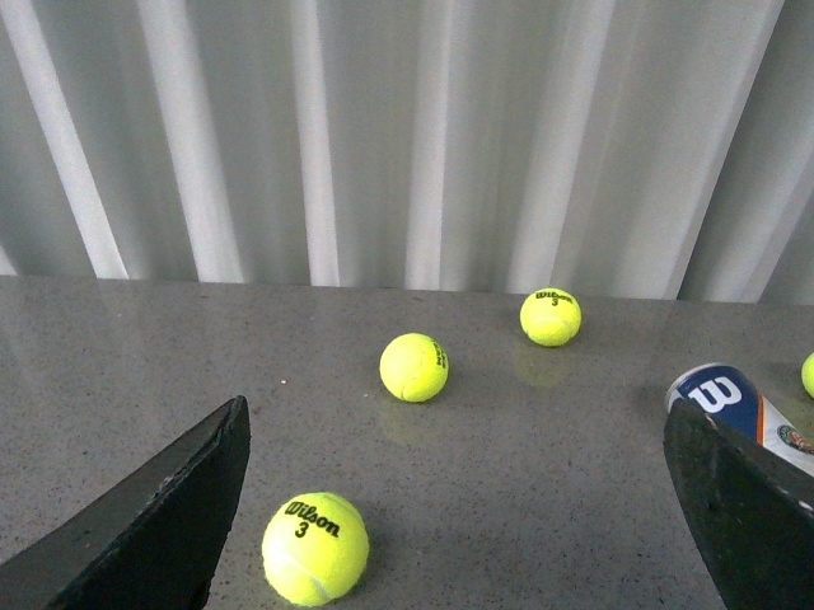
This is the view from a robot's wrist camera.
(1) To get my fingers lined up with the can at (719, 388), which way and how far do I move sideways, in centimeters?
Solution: Right: 24.3 centimeters
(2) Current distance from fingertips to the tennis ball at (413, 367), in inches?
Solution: 14.7 inches
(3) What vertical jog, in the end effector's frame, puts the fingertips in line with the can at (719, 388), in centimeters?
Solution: Down: 18.5 centimeters
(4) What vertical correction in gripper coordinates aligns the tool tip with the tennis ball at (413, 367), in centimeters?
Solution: Down: 21.2 centimeters
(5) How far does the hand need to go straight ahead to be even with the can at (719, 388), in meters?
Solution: 0.242 meters
